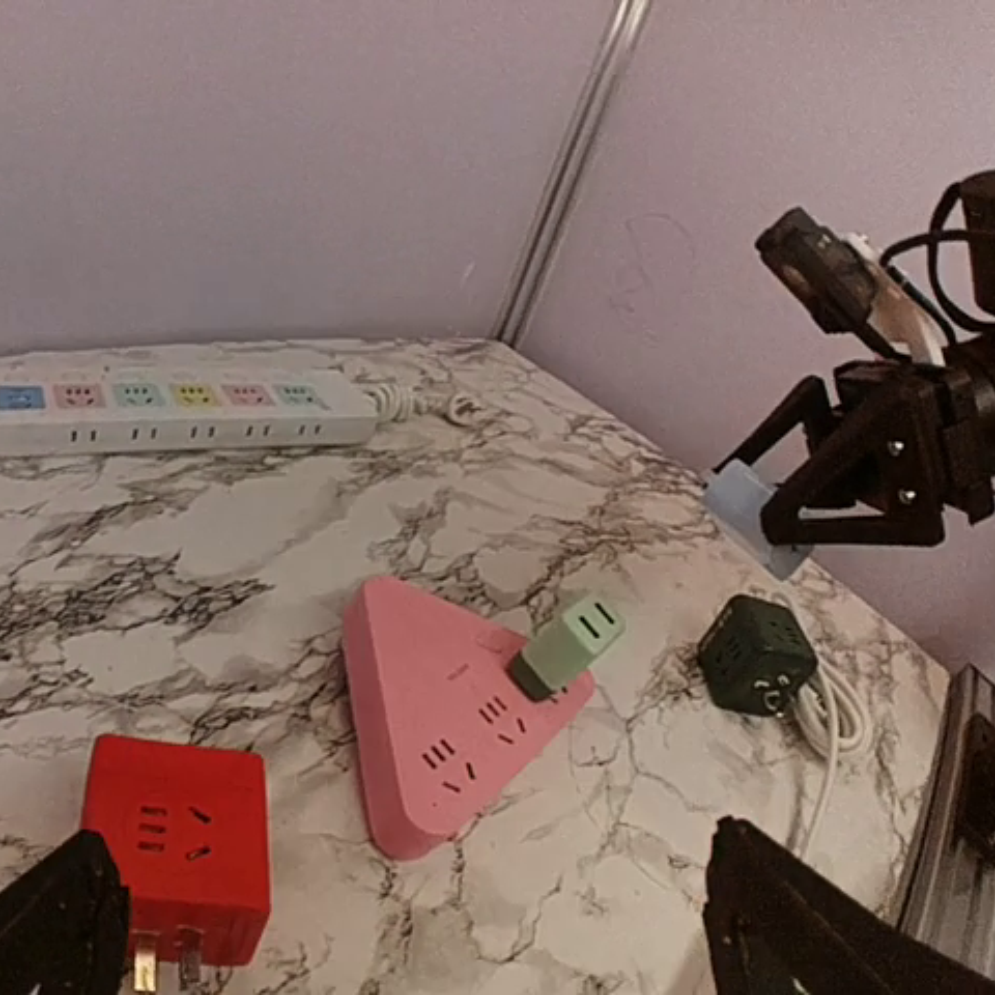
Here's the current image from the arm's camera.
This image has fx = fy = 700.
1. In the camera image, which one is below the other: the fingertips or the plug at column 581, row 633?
The fingertips
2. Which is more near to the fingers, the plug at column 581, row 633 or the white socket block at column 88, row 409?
The plug
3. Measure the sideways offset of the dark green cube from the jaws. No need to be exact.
Right by 21 centimetres
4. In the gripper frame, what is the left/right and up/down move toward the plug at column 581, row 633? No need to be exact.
Right by 8 centimetres, down by 9 centimetres
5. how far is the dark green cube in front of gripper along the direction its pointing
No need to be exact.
Around 26 centimetres
